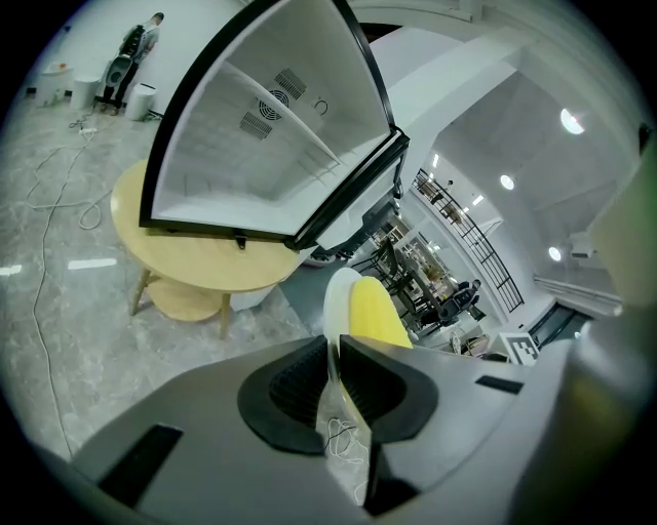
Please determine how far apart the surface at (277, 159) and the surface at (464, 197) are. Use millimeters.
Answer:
6700 millimeters
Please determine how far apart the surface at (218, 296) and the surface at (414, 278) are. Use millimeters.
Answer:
1959 millimeters
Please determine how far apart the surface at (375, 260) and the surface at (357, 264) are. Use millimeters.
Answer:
364 millimeters
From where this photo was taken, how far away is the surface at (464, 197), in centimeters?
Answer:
433.7 centimeters
